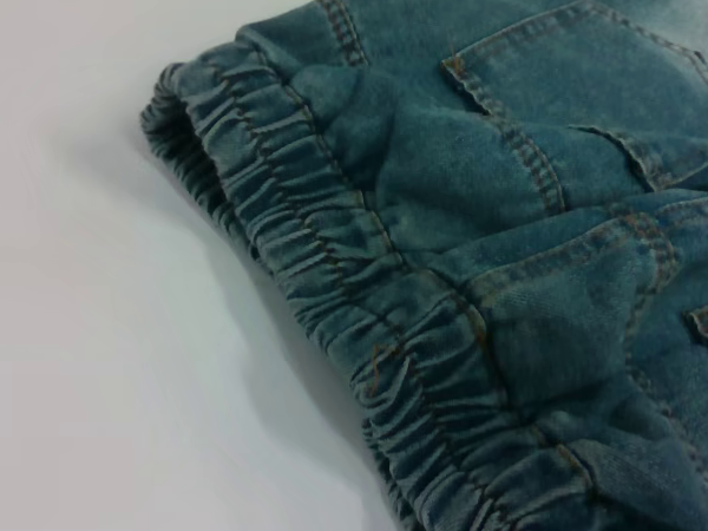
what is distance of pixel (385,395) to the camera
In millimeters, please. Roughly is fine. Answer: About 204 millimetres.
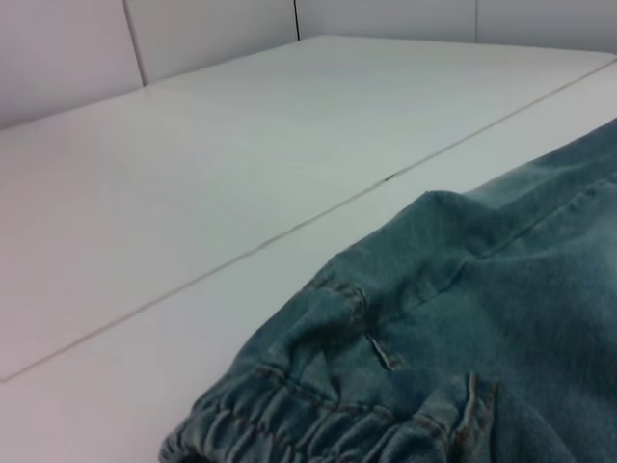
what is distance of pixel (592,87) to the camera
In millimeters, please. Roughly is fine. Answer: About 671 millimetres.
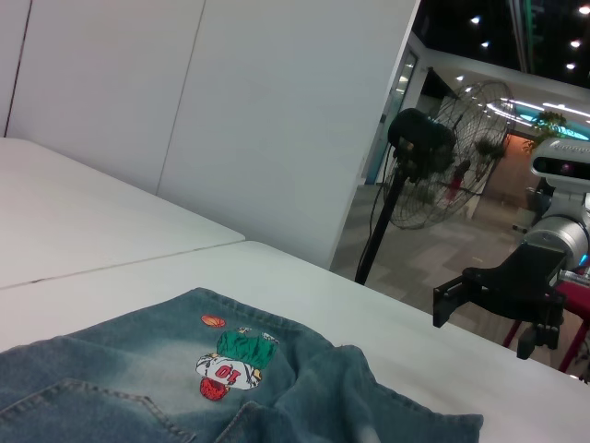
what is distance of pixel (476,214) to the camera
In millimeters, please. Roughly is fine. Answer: About 4811 millimetres.
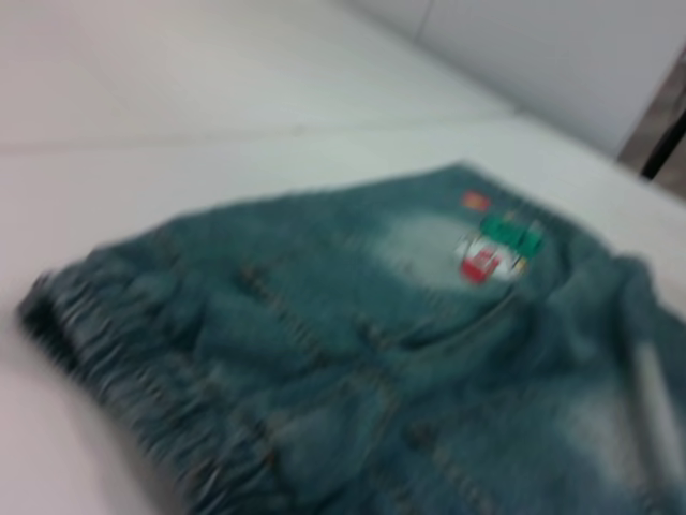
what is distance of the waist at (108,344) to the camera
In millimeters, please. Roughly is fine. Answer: About 308 millimetres.
